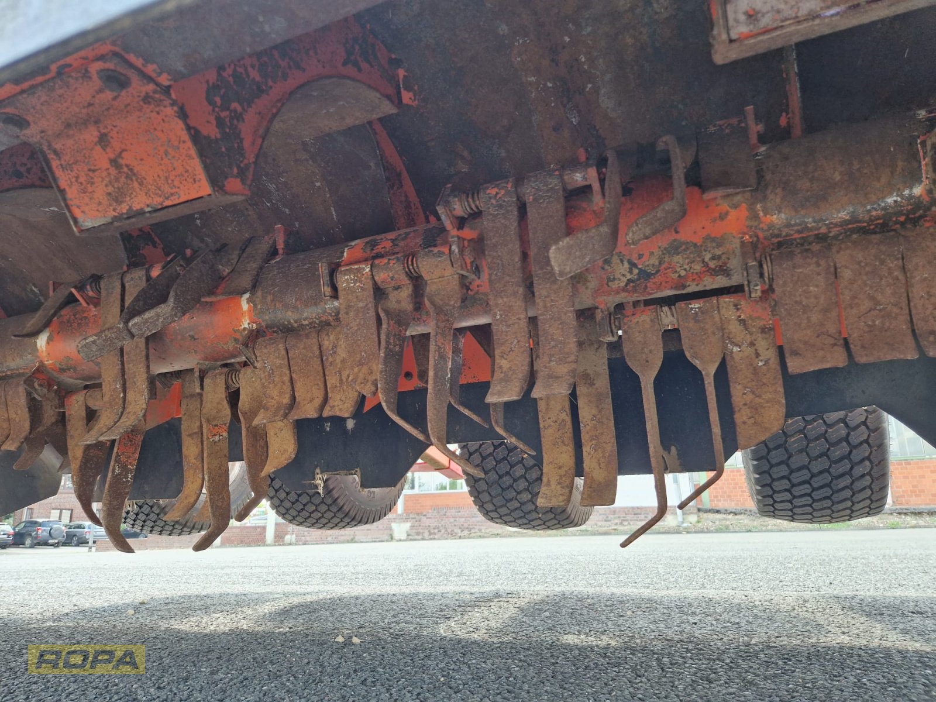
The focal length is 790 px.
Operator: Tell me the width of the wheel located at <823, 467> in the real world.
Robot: 1.2 feet.
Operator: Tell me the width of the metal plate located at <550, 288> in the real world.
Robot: 0.2 feet.
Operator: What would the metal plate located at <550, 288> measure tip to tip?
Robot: 1.1 feet.
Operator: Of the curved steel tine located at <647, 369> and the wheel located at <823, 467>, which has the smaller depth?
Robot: The curved steel tine.
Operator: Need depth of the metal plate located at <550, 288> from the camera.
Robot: 4.0 feet.
